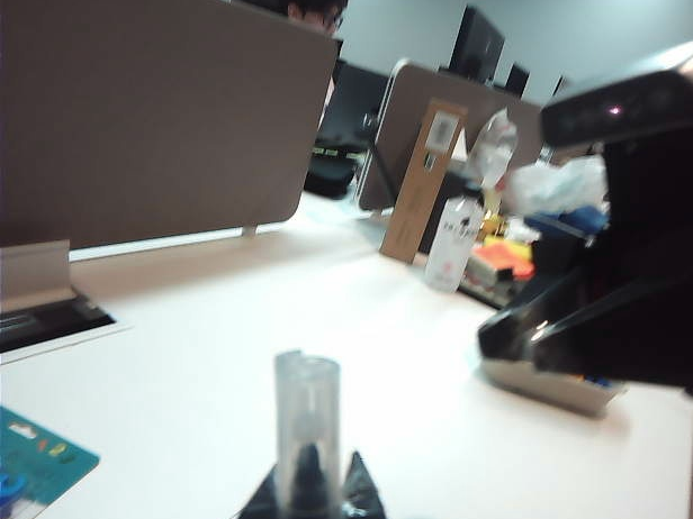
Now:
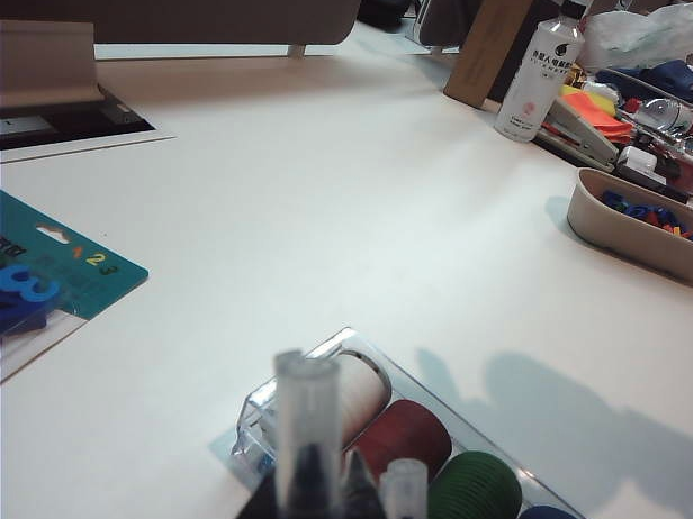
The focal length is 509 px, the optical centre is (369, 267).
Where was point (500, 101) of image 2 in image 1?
[427, 257]
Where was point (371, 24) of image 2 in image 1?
[320, 193]
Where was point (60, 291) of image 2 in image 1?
[25, 483]
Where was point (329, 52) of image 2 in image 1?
[278, 228]
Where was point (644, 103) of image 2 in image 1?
hidden
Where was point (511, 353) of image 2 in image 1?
[416, 503]
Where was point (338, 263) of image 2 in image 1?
[266, 431]
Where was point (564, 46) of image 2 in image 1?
[467, 219]
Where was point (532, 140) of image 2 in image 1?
[457, 290]
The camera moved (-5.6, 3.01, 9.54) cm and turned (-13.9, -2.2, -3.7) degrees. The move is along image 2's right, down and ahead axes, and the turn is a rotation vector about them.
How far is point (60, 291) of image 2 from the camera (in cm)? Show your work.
Same point in image 1: (25, 483)
Lens distortion: small
Corrected for the turn = (25, 483) rotated by (13.9, 2.2, 3.7) degrees = (65, 326)
Shift in y = 326 − 291 = 35 px
Pixels from centre = 326 − 267 = 59 px
Depth = (focal length × move down − pixels from centre × move ahead) / shift = (509 × 3.01 − 59 × 9.54) / 35 = (1532.09 − 562.86) / 35 = 969.23 / 35 = 27.7 cm
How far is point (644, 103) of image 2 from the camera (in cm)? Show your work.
Same point in image 1: hidden, so can't triangulate
Depth by eye ≈ 117.6 cm
